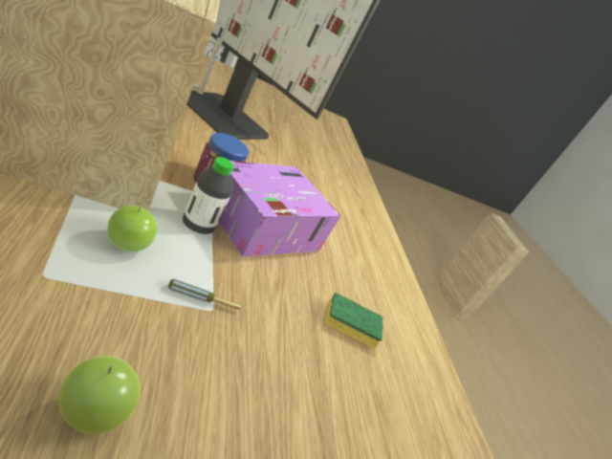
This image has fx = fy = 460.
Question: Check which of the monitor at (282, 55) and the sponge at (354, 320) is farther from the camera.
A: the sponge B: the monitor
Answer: B: the monitor

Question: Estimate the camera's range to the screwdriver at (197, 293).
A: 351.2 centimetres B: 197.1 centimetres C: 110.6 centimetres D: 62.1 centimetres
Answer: D: 62.1 centimetres

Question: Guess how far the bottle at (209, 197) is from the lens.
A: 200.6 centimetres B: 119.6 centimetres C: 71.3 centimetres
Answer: C: 71.3 centimetres

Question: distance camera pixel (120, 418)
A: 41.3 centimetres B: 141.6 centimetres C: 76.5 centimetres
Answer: A: 41.3 centimetres

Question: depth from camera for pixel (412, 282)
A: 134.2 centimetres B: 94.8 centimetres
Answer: B: 94.8 centimetres

